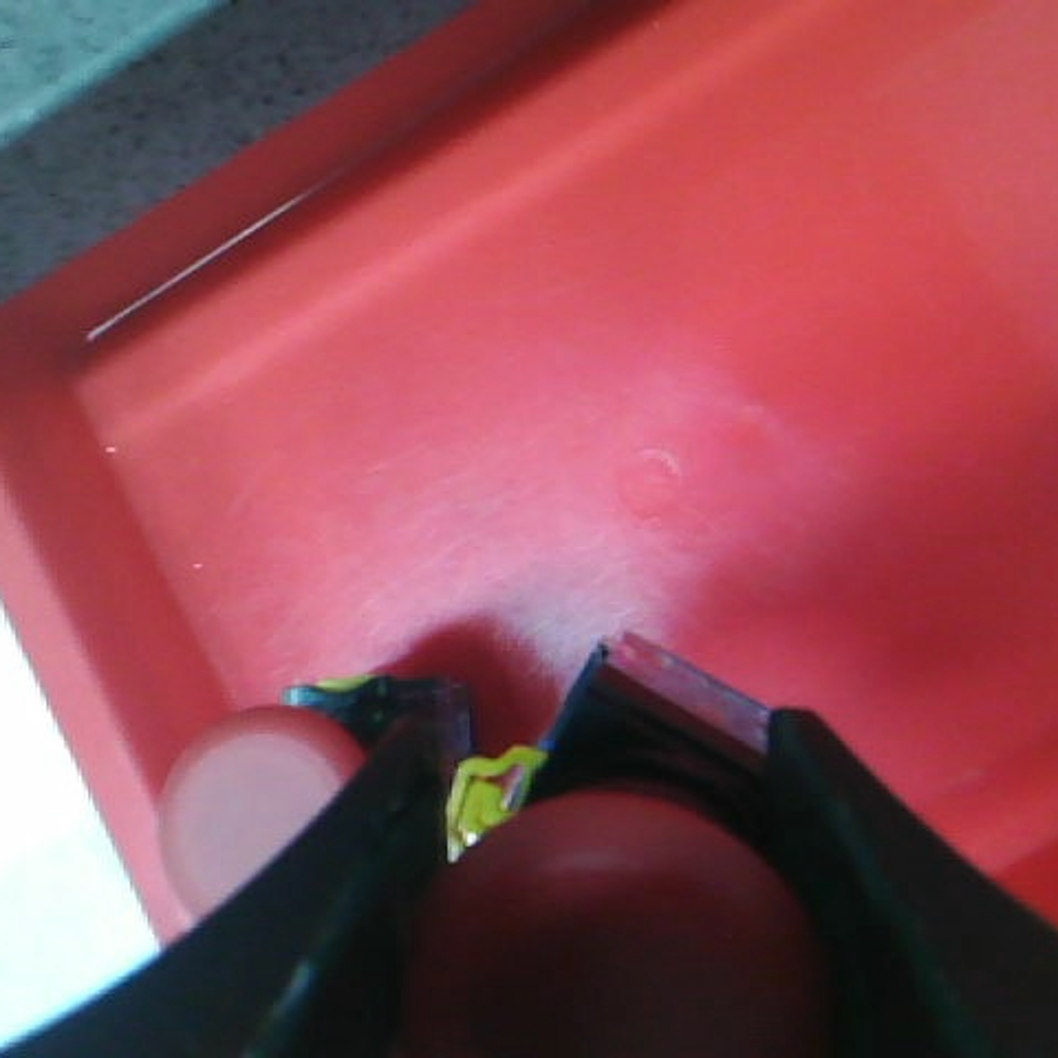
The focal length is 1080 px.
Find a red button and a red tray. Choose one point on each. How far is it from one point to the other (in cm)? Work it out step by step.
Red button: at (609, 918), depth ≈ 9.0 cm
Red tray: at (829, 333), depth ≈ 24.4 cm
Gap in the image plane ≈ 8.8 cm
Depth gap = 24.4 - 9.0 = 15.4 cm
Total distance = √(gap in the image plane² + depth gap²) = √(8.8² + 15.4²) = 17.7 cm
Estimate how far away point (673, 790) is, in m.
0.109
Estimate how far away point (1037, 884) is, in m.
0.220
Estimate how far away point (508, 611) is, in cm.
25.0
